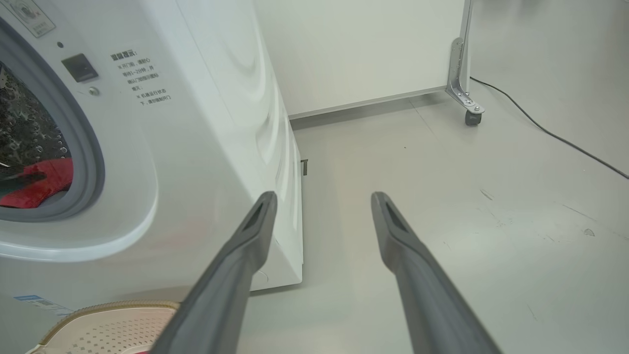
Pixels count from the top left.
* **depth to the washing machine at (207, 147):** 9.5 inches.
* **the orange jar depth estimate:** No orange jar in this image.
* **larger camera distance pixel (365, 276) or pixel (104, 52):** Pixel (365, 276).
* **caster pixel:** (473, 116)
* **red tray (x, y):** Not in frame.
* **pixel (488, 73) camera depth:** 38.9 inches.
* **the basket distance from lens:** 15.3 inches.
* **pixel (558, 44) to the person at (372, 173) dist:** Person not found.
